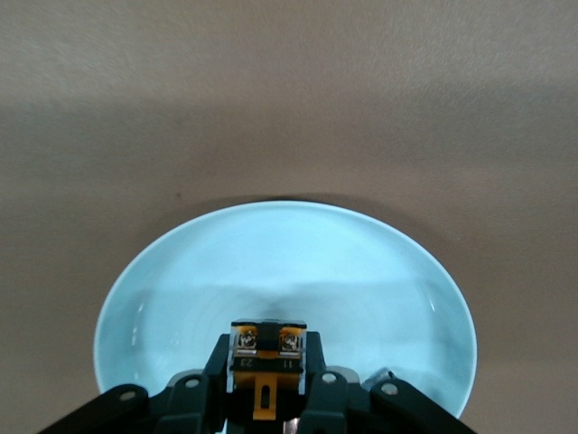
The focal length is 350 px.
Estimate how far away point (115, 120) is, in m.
0.15
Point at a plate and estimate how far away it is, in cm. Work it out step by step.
Pixel: (330, 267)
Edge pixels: (111, 289), (470, 315)
Span in pixels = sqrt((470 - 111)^2 + (315 - 289)^2) = 360 px
Real span: about 16.2 cm
Depth = focal length * real span / span in pixels = 350 * 16.2 / 360 = 15.8 cm
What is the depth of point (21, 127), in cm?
14.7
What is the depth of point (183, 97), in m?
0.14
